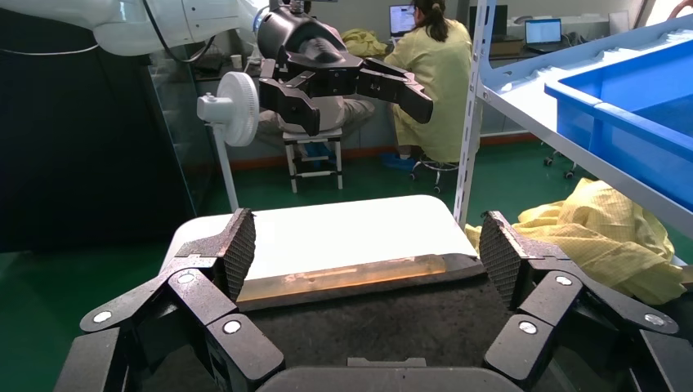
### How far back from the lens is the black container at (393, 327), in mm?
Roughly 499 millimetres

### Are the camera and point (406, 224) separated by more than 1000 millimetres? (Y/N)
N

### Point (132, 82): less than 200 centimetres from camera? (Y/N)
Y

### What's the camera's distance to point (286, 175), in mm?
Roughly 2703 millimetres

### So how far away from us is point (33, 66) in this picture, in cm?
Roughly 144.3 centimetres

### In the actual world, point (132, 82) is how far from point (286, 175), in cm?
Roughly 129.9 centimetres

